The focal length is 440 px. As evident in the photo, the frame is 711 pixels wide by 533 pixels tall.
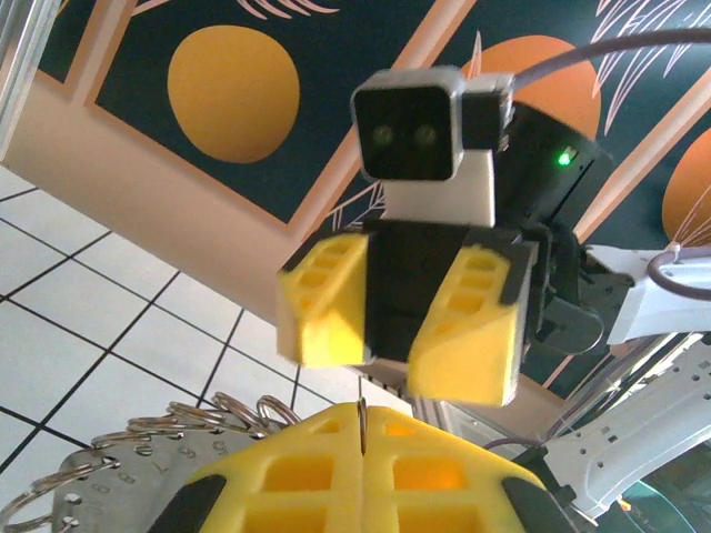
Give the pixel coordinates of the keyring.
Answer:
(161, 425)

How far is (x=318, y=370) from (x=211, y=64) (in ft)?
1.428

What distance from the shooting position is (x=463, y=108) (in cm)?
17.0

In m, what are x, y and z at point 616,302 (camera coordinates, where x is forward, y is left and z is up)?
(0.286, -0.172, -0.022)

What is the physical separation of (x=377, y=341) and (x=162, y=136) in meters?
0.537

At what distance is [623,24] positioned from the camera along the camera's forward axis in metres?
0.560

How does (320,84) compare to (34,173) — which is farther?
(34,173)

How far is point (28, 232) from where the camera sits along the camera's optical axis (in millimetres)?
482

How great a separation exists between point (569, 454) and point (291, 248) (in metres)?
0.453

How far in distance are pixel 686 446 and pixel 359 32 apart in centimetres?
57.4

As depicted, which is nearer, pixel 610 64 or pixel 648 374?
pixel 610 64

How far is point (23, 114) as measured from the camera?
598 mm

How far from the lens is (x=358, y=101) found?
7.04 inches

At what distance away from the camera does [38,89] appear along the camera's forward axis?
1.923 ft

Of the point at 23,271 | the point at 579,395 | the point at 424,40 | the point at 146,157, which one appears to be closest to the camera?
the point at 23,271

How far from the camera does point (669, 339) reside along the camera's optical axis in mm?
601

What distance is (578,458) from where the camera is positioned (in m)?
0.424

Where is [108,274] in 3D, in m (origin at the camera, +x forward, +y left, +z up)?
(0.506, 0.284, -0.007)
